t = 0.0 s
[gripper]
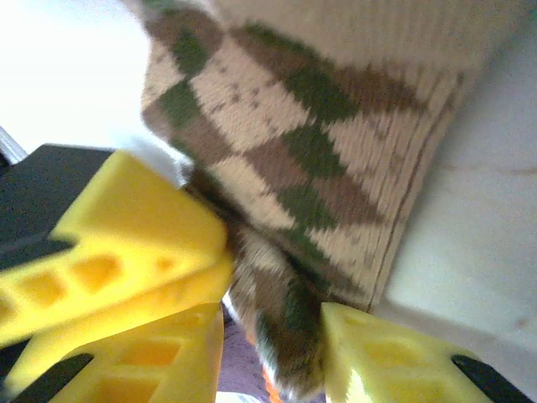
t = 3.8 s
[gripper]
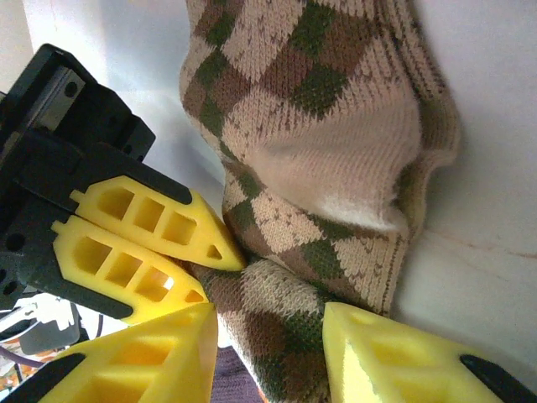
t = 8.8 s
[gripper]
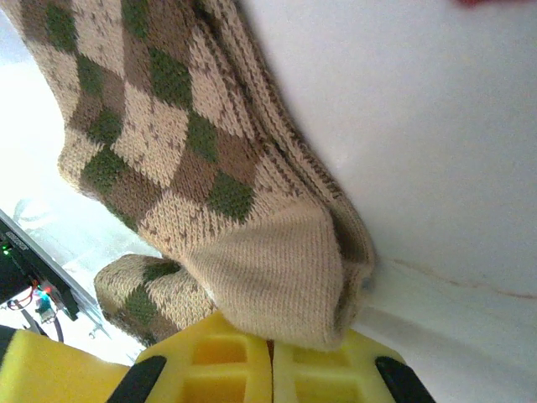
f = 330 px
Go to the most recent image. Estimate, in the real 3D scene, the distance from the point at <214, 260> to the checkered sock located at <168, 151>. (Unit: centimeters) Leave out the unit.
3.2
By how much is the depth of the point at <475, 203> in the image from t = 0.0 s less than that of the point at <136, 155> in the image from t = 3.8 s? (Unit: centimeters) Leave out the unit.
10.4
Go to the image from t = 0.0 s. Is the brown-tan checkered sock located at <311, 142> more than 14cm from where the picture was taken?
No.
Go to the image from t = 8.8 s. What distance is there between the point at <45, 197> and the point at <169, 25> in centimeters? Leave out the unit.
22.2
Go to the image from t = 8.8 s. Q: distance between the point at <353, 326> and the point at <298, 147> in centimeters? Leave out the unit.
5.6
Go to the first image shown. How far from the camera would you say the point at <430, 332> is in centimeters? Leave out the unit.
8.7
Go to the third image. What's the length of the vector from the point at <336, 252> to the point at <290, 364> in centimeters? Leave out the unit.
2.4
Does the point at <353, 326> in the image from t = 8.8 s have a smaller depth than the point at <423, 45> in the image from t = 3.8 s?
No.
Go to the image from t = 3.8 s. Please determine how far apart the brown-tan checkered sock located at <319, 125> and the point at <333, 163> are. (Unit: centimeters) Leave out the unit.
1.4
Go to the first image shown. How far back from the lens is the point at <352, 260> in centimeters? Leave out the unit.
8.6
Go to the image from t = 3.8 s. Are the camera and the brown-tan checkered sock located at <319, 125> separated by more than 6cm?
Yes.
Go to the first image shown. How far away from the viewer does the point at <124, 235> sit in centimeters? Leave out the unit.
7.5
